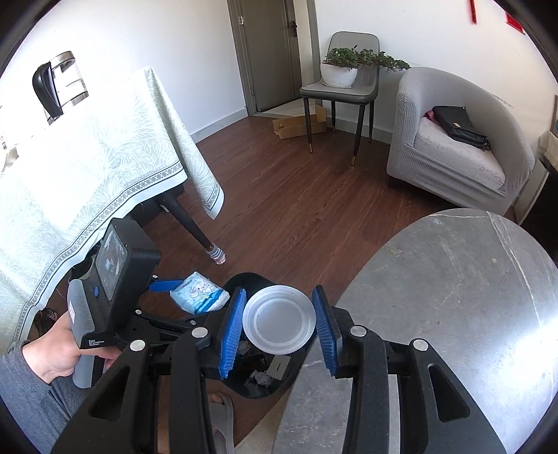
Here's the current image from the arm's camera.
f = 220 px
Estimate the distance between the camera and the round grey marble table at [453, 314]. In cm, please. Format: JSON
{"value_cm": 12.7}

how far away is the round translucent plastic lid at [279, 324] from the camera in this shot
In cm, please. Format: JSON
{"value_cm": 11.9}

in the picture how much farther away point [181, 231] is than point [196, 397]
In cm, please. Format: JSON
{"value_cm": 93.4}

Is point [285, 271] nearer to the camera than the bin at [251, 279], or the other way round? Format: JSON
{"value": "bin at [251, 279]"}

